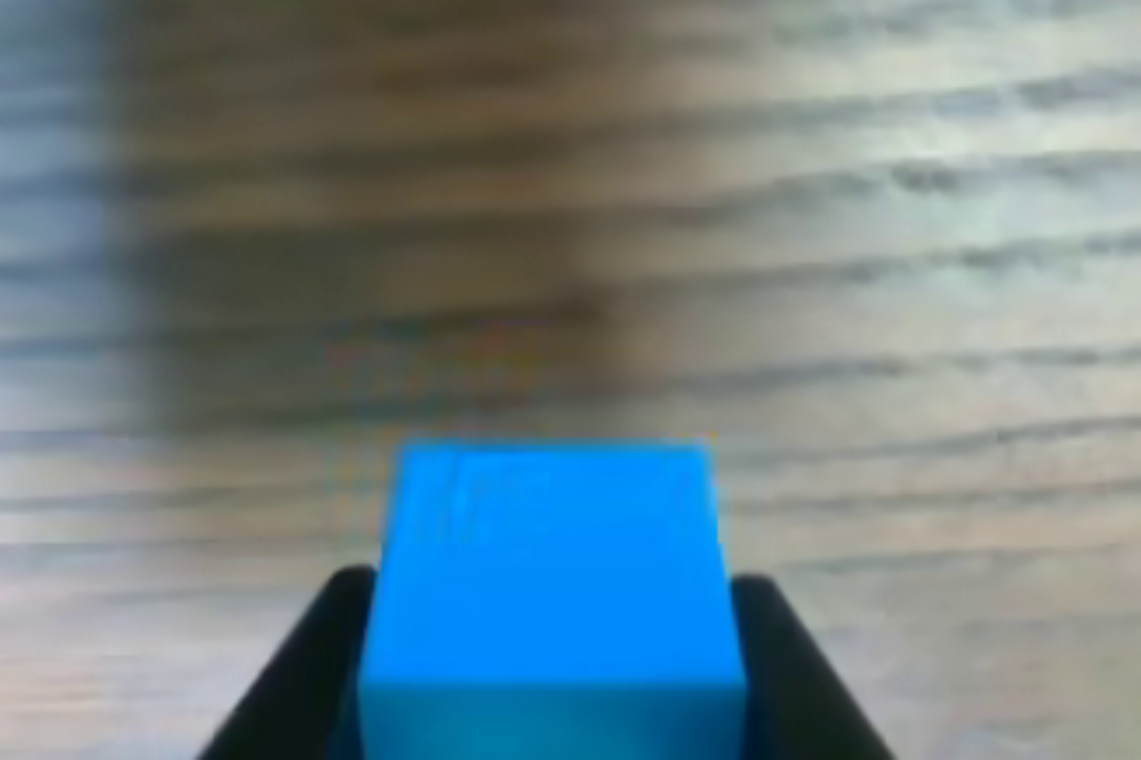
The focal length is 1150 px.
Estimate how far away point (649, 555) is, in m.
0.086
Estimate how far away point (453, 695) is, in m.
0.075
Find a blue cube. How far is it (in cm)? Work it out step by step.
Location: (554, 663)
Endpoints: (362, 675), (743, 675)
Apparent size = 743 − 362 = 381 px
Actual size ≈ 2.5 cm
Depth = focal length × actual size / apparent size = 1150 × 2.5 / 381 = 7.5 cm
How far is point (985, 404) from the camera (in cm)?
11.7
